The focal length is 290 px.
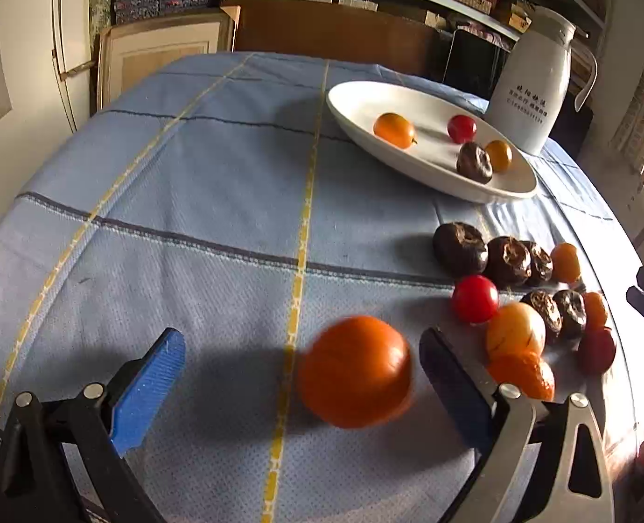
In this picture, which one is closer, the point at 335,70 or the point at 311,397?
the point at 311,397

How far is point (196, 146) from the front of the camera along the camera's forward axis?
0.229 m

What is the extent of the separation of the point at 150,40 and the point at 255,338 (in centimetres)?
129.8

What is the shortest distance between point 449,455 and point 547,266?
0.168 metres

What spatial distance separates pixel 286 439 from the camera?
0.353 ft

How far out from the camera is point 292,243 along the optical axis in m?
0.178

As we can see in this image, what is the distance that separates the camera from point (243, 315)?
14.2 centimetres

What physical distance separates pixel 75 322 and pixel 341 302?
0.505 ft

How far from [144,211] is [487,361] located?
24.6 cm

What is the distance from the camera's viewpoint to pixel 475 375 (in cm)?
7.7

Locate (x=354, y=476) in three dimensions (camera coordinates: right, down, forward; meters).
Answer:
(0.016, 0.095, 0.100)

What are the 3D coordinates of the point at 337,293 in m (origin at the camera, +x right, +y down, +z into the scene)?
(0.009, 0.018, 0.161)

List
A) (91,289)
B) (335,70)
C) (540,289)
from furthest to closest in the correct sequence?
(335,70) > (540,289) > (91,289)

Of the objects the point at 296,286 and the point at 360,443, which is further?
the point at 296,286

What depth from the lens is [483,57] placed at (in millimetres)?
828

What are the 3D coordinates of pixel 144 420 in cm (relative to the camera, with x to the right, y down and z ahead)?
(-5.5, 5.1, 6.8)

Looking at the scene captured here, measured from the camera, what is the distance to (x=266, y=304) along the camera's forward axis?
0.488 ft

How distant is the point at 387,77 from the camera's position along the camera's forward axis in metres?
0.493

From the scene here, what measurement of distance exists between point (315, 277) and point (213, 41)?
1.150 meters

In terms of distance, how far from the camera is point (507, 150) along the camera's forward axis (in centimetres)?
26.7

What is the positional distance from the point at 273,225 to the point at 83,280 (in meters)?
0.130

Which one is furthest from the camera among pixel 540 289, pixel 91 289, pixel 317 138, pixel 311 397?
pixel 317 138

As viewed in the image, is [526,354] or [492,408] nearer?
[492,408]
